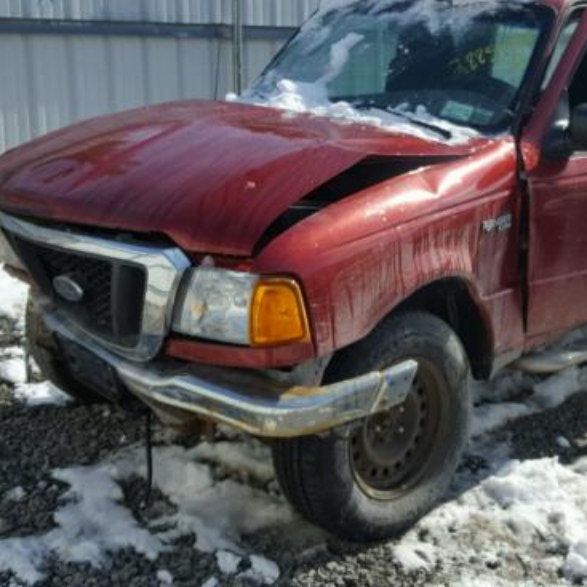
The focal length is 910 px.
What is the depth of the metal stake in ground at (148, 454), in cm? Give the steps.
Edges: (148, 412), (148, 505)
Actual size ~ 33.4 cm
Apparent size = 505 - 412 = 93 px
Depth = focal length * actual size / apparent size = 910 * 33.4 / 93 = 326.8 cm
